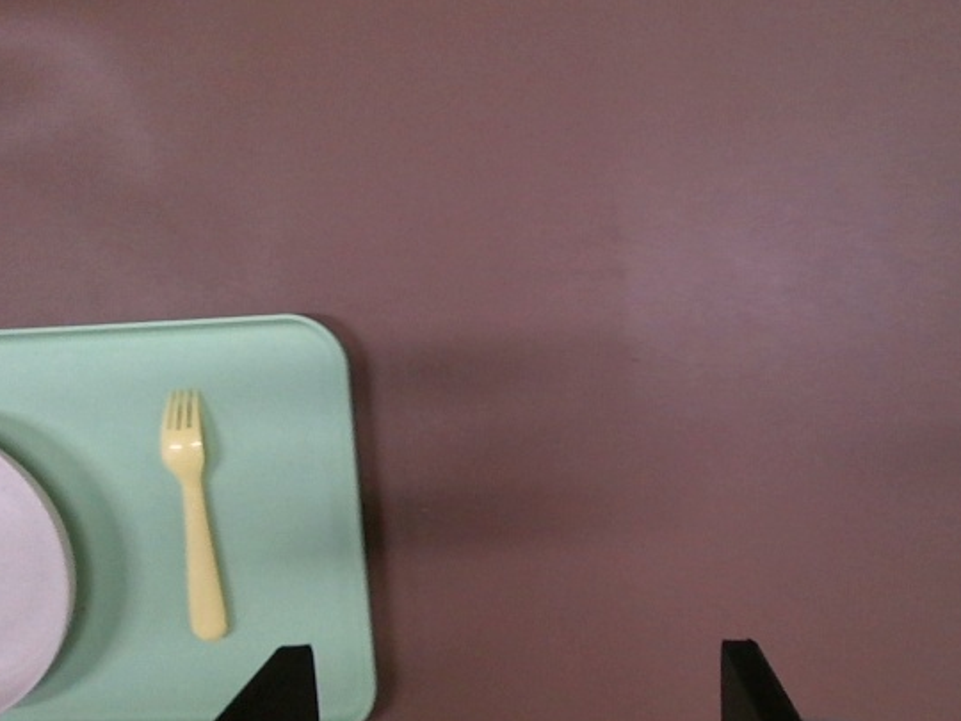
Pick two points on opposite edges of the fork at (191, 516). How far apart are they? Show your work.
Real size: about 15.9 cm
Endpoints: (176, 390), (207, 639)
Size in pixels = sqrt((207 - 176)^2 + (639 - 390)^2) = 251 px
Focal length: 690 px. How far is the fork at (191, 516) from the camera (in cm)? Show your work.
Depth = focal length * real size / size in pixels = 690 * 15.9 / 251 = 43.7 cm
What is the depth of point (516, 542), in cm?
42.3
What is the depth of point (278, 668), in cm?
13.4
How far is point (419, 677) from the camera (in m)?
0.437
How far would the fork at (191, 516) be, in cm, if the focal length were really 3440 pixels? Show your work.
Depth = focal length * real size / size in pixels = 3440 * 15.9 / 251 = 217.9 cm
